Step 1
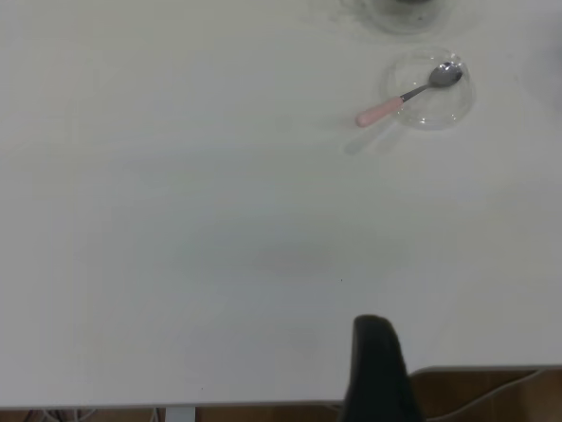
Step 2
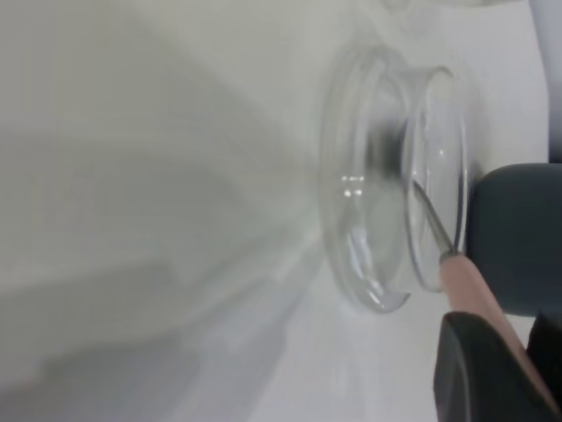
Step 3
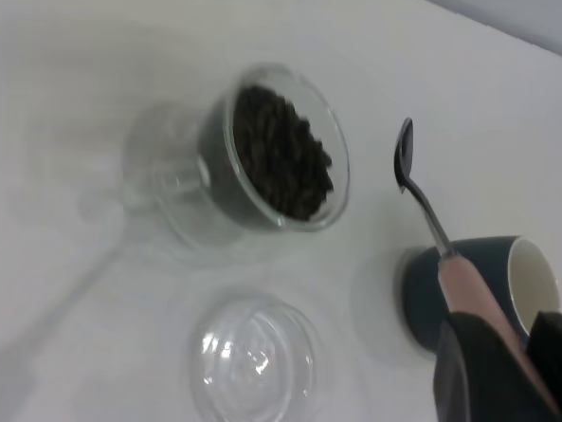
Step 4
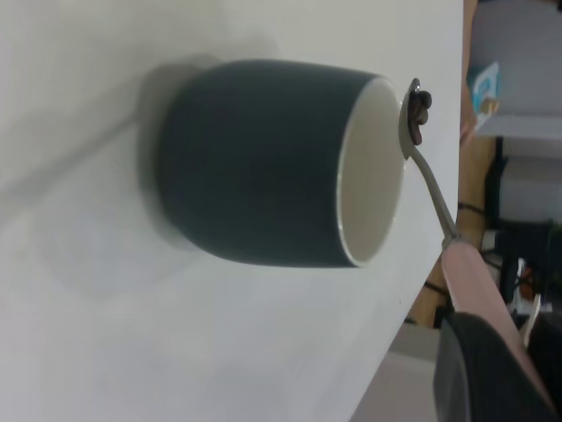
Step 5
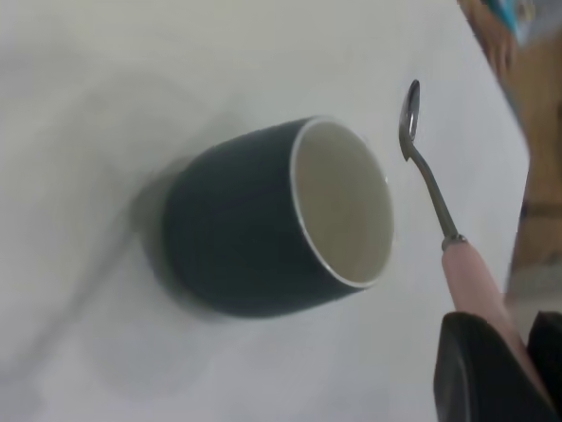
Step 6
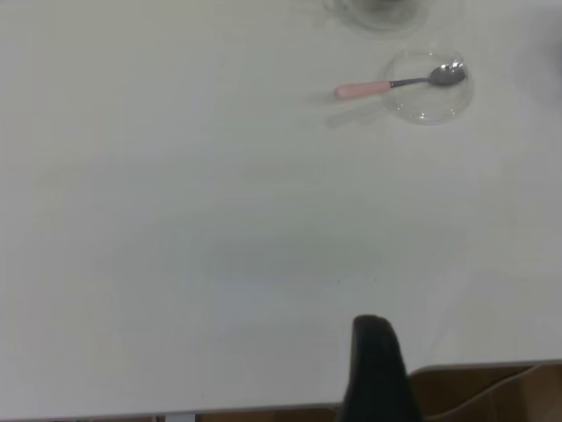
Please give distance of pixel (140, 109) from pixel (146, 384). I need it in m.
0.269 m
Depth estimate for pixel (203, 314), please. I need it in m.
0.485 m
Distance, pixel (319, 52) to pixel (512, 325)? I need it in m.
0.326 m
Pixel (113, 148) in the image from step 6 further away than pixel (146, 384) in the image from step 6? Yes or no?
yes
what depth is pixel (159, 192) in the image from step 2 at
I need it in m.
0.113 m
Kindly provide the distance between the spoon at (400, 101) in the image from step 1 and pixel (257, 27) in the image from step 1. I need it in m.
0.175 m
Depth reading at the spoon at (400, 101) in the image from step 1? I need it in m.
0.572 m
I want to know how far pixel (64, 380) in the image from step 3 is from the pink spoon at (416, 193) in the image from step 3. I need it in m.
0.330 m
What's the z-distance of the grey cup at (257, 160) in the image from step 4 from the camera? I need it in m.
0.227 m
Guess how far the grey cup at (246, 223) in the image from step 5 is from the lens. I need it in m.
0.255 m
